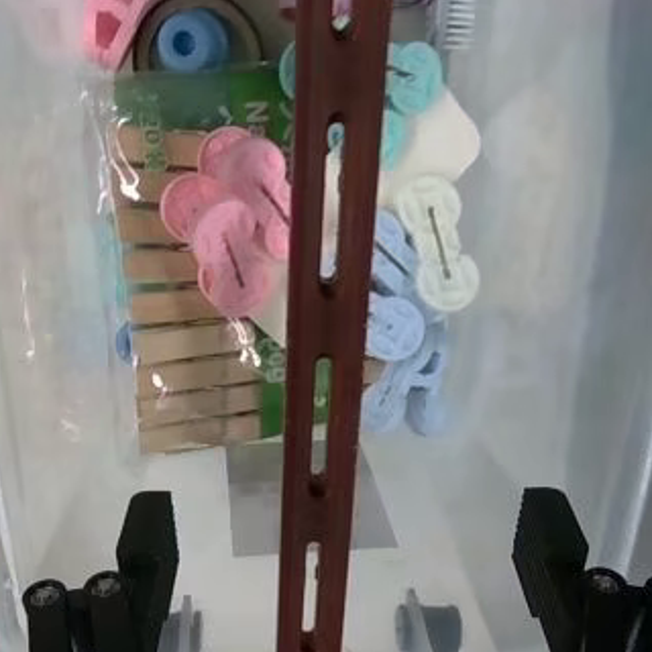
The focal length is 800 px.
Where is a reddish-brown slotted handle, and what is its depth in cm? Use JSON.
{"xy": [339, 60], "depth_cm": 15.4}
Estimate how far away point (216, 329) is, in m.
0.32
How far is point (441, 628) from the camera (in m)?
0.28
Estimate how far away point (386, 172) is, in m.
0.31
